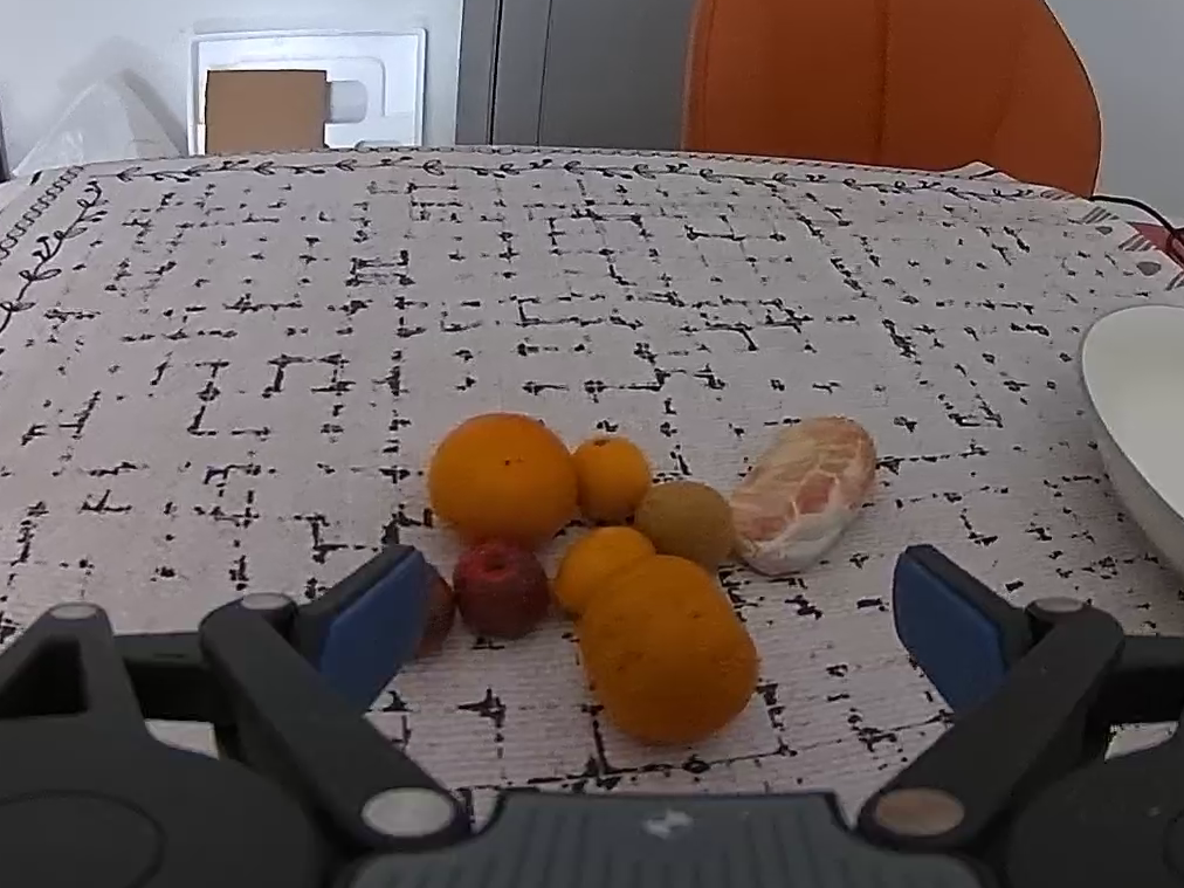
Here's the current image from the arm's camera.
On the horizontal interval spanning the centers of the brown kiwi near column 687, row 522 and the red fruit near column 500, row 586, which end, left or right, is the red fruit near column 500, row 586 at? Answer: Left.
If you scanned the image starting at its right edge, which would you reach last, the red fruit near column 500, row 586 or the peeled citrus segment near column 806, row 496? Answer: The red fruit.
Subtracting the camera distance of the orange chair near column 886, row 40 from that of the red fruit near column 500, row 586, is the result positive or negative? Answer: Negative.
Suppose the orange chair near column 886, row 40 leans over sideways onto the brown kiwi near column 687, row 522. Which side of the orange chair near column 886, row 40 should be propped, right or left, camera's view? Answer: Left.
